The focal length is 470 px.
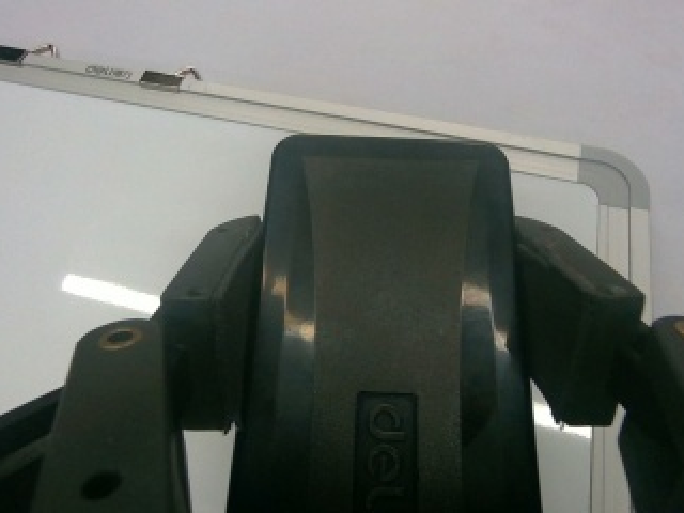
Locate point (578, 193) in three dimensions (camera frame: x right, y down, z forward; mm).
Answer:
(89, -24, 173)

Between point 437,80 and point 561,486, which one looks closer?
point 561,486

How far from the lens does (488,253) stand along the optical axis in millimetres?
81

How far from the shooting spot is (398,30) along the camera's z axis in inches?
9.03

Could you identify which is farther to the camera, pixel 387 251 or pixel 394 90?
pixel 394 90

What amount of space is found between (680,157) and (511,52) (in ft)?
0.287

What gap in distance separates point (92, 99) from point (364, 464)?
0.668ft

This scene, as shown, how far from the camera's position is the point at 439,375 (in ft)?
0.235

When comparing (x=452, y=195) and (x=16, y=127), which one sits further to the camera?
(x=16, y=127)

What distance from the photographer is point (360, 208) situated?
3.27 inches

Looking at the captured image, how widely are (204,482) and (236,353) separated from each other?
0.083 metres

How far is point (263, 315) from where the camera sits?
7.9 centimetres

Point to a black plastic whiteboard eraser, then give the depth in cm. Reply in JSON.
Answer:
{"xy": [390, 321], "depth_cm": 7.5}

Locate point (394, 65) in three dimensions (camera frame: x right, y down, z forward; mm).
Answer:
(25, -91, 219)

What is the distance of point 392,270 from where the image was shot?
78mm

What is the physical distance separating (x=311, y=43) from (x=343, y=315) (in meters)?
0.190

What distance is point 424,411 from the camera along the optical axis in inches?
2.75

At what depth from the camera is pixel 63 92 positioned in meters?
0.207
